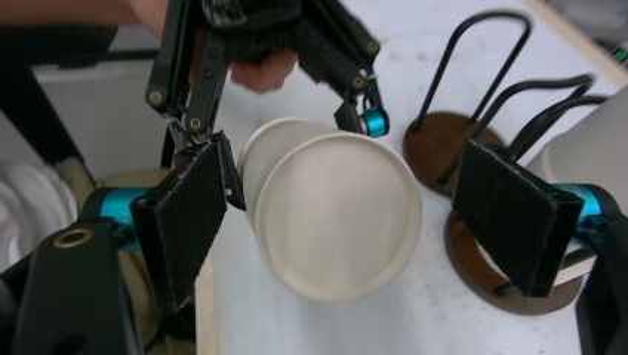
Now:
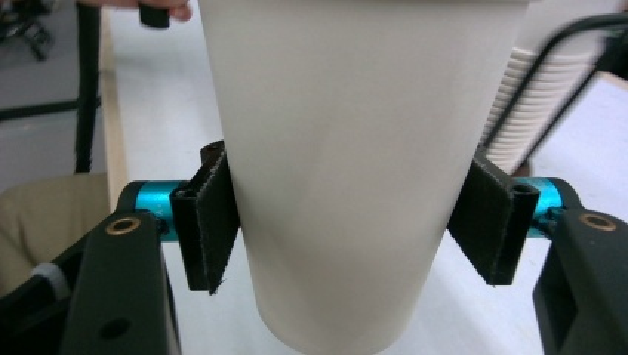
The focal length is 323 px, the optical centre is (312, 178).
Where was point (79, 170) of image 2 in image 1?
[163, 165]
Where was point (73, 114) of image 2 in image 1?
[151, 63]
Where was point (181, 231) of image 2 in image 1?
on the gripper
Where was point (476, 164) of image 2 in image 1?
on the gripper
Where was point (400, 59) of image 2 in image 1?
out of view
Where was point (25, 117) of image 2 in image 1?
[115, 62]
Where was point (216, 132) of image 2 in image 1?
hidden
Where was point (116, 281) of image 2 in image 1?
on the gripper
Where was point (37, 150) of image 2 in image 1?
[123, 95]
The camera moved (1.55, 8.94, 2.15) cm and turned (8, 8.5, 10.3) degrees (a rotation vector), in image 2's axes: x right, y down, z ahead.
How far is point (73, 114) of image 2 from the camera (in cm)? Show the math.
Match in image 1: (151, 63)
Lens distortion: small
Without the rotation = (151, 63) rotated by (-8, -8.5, -10.3) degrees = (77, 140)
Parallax in y = 140 - 114 = 26 px
Pixels from centre = 140 - 178 = -38 px
Depth = (focal length * move down - pixels from centre * move ahead) / parallax = (323 * 8.94 - (-38) * 2.15) / 26 = (2887.62 - (-81.7)) / 26 = 2969.32 / 26 = 114.2 cm
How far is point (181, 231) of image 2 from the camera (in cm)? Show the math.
Match in image 1: it moves with the camera, so can't triangulate
Depth ≈ 7.9 cm
